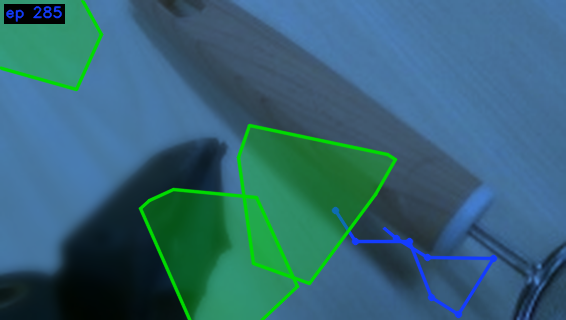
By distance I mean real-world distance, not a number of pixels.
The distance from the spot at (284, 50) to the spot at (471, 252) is 73 mm.
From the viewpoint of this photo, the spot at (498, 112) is 152 mm away.
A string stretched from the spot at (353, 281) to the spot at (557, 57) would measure 95 mm.
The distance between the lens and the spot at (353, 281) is 138 mm.
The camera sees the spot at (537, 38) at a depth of 160 mm.
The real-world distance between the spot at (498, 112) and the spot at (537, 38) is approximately 31 mm.
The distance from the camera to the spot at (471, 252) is 138 mm.
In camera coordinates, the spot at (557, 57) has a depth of 157 mm.
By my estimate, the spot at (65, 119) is 161 mm from the camera.
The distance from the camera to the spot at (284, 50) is 142 mm.
